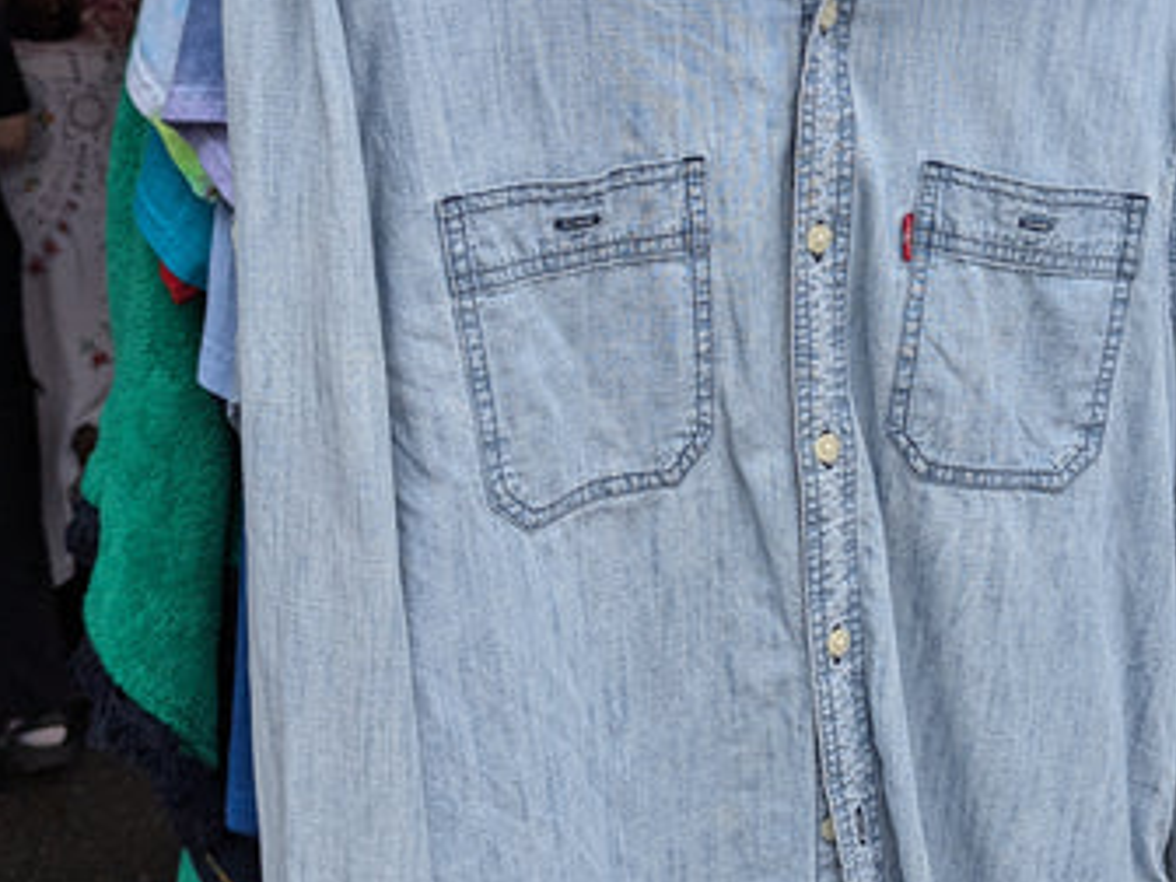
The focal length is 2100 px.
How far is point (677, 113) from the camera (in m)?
0.884
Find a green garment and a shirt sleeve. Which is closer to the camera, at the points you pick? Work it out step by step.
Green garment: at (155, 491), depth ~ 96.0 cm
Shirt sleeve: at (337, 775), depth ~ 83.4 cm
Depths: 83.4 < 96.0
Answer: shirt sleeve
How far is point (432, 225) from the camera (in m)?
0.848
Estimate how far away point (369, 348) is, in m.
0.820
